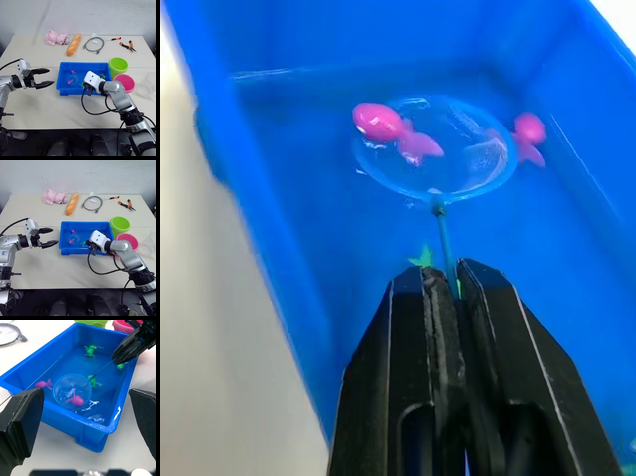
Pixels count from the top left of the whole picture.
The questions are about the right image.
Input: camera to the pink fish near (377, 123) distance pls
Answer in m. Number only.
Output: 0.177
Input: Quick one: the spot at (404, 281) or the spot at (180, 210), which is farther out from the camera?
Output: spot at (180, 210)
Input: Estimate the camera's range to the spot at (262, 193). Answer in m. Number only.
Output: 0.108
